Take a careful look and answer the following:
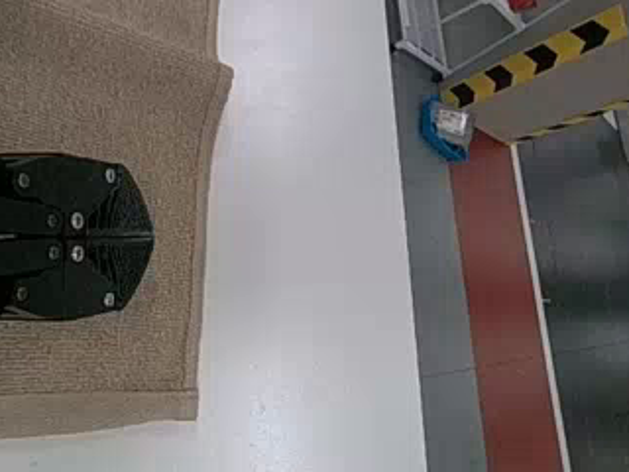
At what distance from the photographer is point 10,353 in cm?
17.4

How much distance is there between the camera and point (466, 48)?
216.8cm

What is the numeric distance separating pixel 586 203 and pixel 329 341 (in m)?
4.290

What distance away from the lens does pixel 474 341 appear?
202.5 centimetres

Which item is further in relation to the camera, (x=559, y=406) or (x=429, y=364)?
(x=559, y=406)

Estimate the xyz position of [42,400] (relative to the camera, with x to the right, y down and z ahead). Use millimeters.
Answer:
(-117, 71, 177)

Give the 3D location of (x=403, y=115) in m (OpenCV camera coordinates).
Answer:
(0.411, -0.560, 1.989)

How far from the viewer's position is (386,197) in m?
0.378

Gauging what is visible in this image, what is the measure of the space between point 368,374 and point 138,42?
266 mm

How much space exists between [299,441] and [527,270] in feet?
8.894

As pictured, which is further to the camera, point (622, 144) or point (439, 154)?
point (622, 144)

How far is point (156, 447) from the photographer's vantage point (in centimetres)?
20.7

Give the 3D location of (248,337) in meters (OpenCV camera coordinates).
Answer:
(-0.040, 0.061, 0.256)

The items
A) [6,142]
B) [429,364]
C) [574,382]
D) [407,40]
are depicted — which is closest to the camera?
[6,142]

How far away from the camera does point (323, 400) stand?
28.4 centimetres

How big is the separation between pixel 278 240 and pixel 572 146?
4400mm

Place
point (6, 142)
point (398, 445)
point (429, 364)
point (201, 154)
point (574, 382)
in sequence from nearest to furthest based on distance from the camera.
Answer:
point (6, 142), point (201, 154), point (398, 445), point (429, 364), point (574, 382)

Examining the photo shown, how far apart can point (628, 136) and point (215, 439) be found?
6794 mm

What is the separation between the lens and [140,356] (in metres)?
0.210

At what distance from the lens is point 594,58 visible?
1915 mm

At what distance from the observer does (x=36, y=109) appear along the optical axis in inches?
7.94

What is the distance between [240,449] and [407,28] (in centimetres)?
216.3

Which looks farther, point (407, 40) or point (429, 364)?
point (407, 40)
